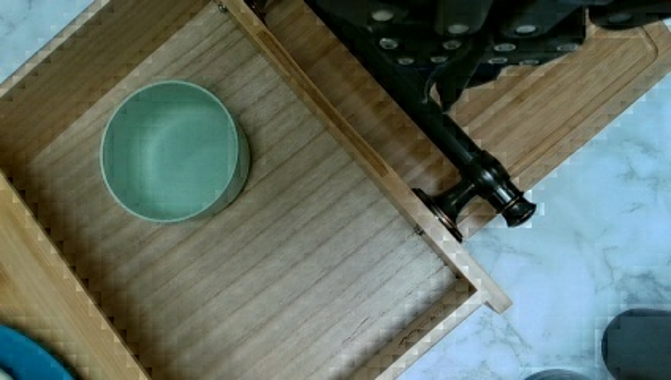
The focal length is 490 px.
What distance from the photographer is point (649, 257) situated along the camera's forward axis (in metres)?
0.419

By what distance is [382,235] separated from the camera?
1.355 feet

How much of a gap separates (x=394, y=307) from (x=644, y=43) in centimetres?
31.0

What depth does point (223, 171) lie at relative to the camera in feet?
1.395

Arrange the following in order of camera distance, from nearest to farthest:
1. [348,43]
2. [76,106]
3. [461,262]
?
[461,262] < [348,43] < [76,106]

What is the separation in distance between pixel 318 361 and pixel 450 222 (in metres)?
0.168

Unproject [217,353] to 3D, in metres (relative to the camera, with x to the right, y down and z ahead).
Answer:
(-0.106, 0.143, 0.414)

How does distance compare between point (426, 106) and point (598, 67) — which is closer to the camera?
point (426, 106)

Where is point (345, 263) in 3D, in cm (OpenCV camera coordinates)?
(0.2, 6.7, 41.3)

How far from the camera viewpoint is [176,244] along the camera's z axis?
0.428 m

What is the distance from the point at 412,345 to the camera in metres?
0.334

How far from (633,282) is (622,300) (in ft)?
0.058

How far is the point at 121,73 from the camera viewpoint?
44.6 cm

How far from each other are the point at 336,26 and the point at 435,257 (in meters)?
0.203

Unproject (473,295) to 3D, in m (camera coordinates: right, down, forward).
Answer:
(0.086, 0.072, 0.320)

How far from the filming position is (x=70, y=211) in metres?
0.441

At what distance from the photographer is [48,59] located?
380mm

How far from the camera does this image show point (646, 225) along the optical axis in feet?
1.383

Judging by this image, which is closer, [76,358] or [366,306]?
[76,358]

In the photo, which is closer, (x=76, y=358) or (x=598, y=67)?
(x=76, y=358)

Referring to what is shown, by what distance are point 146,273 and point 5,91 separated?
181 millimetres

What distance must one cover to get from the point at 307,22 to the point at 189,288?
263mm

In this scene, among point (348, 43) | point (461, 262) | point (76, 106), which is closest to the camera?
point (461, 262)
